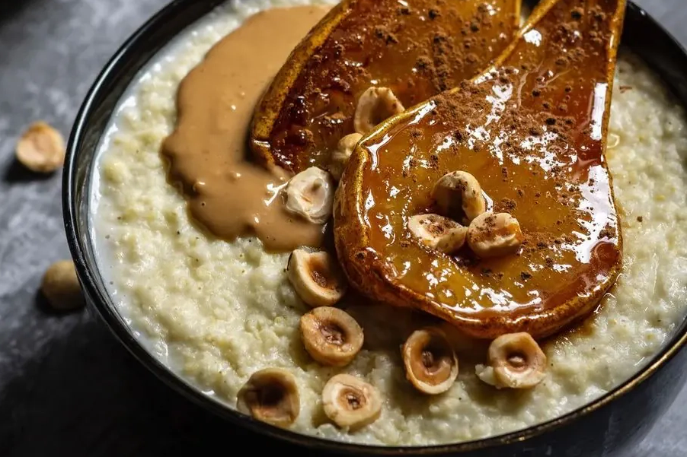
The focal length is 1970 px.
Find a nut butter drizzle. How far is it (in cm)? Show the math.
Location: (228, 129)
Edges: (229, 238), (250, 17)
Size in the image = √((250 - 229)² + (238 - 17)²) = 222 px
Actual size ≈ 5.2 cm
Distance from the camera = focal length · actual size / size in the image = 1970 · 5.2 / 222 = 46.1 cm
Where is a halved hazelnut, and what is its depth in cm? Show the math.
Location: (513, 363)
Edges: (476, 372), (543, 353)
Size in the image = √((543 - 476)² + (372 - 353)²) = 70 px
Actual size ≈ 1.4 cm
Distance from the camera = focal length · actual size / size in the image = 1970 · 1.4 / 70 = 39.4 cm
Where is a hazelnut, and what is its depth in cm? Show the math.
Location: (430, 360)
Edges: (420, 328), (438, 392)
Size in the image = √((438 - 420)² + (392 - 328)²) = 66 px
Actual size ≈ 1.4 cm
Distance from the camera = focal length · actual size / size in the image = 1970 · 1.4 / 66 = 41.8 cm
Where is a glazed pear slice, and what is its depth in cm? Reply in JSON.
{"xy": [513, 169], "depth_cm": 43.7}
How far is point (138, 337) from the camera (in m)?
0.429
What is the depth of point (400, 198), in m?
0.430
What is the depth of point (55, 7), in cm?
57.2
